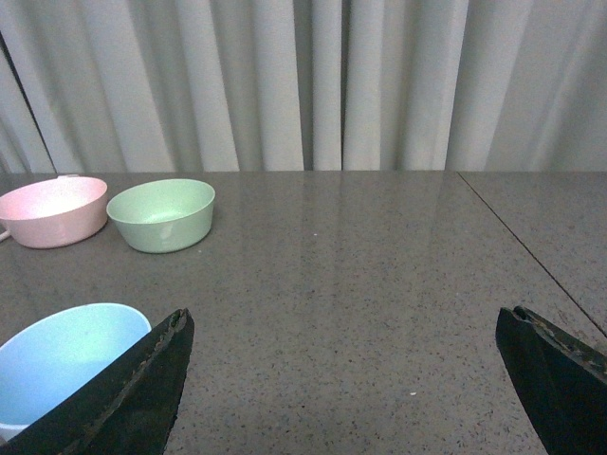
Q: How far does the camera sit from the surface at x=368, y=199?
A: 0.52 m.
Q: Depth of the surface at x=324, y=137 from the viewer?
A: 0.58 m.
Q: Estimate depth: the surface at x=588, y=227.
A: 0.45 m.
